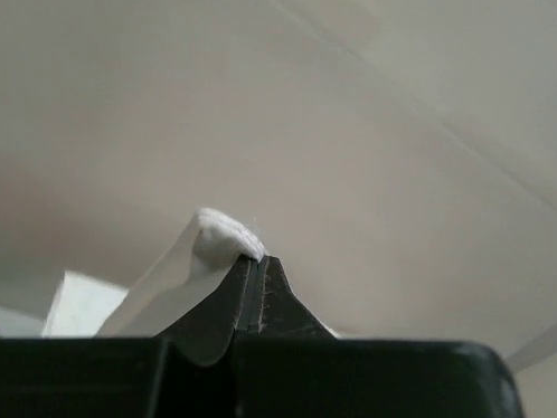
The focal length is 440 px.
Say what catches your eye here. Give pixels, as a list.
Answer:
- pinched white cloth (223, 237)

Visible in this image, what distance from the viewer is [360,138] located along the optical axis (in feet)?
1.727

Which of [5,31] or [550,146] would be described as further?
[550,146]

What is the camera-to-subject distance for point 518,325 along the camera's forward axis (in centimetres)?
86.7

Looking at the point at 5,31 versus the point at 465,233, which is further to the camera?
the point at 465,233

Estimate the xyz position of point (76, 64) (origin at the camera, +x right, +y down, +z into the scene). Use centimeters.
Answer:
(-19.4, -13.9, 42.0)

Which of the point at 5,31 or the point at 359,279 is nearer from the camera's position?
the point at 5,31

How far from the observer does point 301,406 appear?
31mm

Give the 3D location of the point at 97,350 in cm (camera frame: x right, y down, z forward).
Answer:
(-1.4, 1.1, 3.4)

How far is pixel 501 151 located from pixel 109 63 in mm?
485

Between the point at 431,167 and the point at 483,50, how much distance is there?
6.03 inches

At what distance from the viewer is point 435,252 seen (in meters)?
0.684

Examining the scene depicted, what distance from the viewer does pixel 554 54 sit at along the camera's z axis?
1.617ft

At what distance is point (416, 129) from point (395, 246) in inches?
7.91

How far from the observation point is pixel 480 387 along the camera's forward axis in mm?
32

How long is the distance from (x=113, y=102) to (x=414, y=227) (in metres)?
0.437

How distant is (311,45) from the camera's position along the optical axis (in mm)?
444

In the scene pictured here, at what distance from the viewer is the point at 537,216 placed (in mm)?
666
